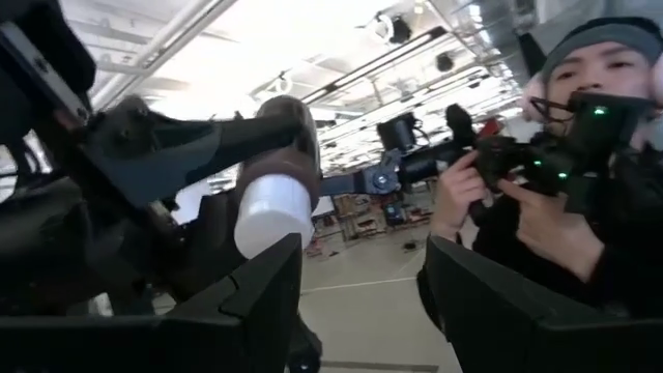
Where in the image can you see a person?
(560, 230)

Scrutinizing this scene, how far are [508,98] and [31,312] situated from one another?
17.922 feet

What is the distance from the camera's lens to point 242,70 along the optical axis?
3881 mm

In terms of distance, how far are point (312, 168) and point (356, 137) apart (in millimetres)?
5136

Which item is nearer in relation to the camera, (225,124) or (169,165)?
(169,165)

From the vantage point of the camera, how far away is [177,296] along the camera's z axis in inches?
6.28

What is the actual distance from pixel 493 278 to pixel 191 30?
3.214 metres

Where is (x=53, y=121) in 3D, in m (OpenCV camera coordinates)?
(-0.107, -0.026, 0.126)

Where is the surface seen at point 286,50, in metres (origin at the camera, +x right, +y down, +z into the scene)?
(-0.535, -1.552, 3.726)

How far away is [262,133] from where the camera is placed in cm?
14.4

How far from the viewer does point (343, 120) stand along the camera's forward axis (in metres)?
5.185

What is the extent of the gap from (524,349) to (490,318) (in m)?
0.011

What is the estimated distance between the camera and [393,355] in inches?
91.74

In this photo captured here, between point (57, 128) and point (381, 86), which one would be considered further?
point (381, 86)

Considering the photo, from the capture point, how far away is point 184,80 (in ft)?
12.085

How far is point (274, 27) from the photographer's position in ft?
10.815

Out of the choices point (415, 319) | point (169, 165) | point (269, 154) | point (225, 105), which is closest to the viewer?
point (169, 165)

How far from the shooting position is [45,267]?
13.3cm
